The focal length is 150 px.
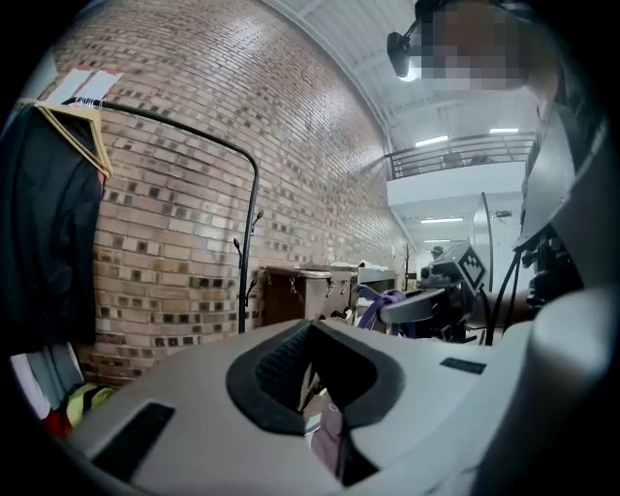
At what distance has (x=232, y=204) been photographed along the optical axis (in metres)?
0.72

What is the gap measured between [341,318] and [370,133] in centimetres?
362.6

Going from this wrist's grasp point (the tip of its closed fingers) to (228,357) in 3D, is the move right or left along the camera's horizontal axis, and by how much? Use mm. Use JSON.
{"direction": "left", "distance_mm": 51}

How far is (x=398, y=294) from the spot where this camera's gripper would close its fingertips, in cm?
17.7

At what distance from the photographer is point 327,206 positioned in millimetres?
1336

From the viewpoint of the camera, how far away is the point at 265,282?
864mm

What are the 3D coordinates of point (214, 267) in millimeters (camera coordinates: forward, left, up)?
(651, 476, -100)

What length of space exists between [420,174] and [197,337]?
13.812 feet

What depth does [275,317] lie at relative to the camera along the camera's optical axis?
2.317 feet

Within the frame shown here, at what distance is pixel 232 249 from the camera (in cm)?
71.9

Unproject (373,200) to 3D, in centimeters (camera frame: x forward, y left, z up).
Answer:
(228.6, -106.6, 80.8)

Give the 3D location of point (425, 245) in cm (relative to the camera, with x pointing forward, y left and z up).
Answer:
(463.9, -432.0, 8.8)

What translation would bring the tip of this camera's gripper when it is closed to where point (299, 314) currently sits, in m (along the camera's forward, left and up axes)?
(0.454, 0.050, -0.218)

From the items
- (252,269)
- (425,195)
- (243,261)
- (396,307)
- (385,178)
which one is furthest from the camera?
(385,178)

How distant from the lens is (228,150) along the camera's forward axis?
0.67 m

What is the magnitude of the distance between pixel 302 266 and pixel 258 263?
365 millimetres

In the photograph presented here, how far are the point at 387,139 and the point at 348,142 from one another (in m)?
3.00

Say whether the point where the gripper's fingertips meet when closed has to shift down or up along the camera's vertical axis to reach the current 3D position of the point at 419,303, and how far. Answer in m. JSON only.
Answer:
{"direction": "down", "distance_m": 0.023}

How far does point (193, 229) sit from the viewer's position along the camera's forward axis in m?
0.58

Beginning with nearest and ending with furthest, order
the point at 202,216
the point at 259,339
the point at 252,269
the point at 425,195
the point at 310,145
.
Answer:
the point at 259,339 < the point at 202,216 < the point at 252,269 < the point at 310,145 < the point at 425,195

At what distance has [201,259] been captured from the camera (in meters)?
0.61

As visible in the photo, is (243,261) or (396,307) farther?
(243,261)

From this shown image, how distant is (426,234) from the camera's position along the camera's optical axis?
4377 mm

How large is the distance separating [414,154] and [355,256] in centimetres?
348.3

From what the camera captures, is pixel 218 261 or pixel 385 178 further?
pixel 385 178

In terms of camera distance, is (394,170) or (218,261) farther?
(394,170)

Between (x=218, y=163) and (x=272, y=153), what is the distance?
1.285 ft
